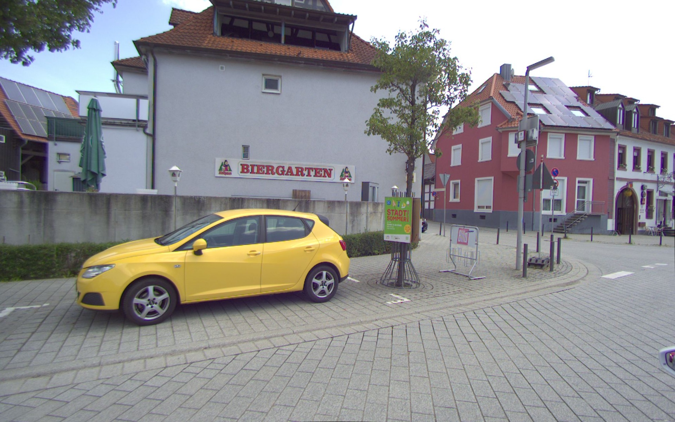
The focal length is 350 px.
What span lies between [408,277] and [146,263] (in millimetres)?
5046

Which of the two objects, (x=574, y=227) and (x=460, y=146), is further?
(x=460, y=146)

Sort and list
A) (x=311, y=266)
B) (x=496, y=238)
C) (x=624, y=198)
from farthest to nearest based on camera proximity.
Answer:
(x=624, y=198), (x=496, y=238), (x=311, y=266)

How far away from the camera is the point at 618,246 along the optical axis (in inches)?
607

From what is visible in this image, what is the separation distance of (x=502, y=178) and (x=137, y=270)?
2793 centimetres

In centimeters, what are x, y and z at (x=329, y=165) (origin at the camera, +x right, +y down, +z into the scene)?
(-47, -206, 1537)

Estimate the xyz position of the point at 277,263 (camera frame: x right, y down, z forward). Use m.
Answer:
(-0.93, 0.73, 5.18)

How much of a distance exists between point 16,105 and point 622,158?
48103 millimetres

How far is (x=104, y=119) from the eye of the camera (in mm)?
13675

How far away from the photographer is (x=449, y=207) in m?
33.2

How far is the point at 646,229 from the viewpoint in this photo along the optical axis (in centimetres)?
2967

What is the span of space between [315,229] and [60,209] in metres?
5.85

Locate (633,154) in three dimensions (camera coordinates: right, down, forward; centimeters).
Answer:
(2507, -486, 2955)

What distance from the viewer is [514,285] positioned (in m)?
7.02

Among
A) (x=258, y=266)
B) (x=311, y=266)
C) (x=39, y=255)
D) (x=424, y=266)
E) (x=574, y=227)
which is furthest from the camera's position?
(x=574, y=227)

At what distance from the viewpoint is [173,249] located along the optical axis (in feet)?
15.2

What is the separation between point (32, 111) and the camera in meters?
27.3

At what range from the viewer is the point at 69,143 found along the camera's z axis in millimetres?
18134

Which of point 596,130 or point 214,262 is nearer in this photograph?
point 214,262

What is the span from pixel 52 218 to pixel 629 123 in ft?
127

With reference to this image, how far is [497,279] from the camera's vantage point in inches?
294

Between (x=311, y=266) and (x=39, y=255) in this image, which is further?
(x=39, y=255)

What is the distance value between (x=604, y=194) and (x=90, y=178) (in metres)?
33.2
